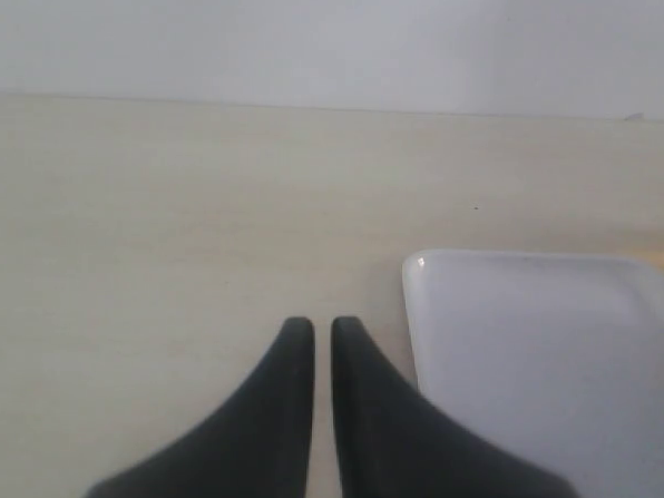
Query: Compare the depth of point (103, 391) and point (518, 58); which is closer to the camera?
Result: point (103, 391)
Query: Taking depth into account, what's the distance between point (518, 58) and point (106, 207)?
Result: roughly 16.7 in
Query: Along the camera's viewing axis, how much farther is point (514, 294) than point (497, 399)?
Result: roughly 2.4 in
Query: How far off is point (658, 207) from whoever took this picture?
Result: roughly 18.9 in
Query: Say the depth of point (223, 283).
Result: roughly 15.6 in
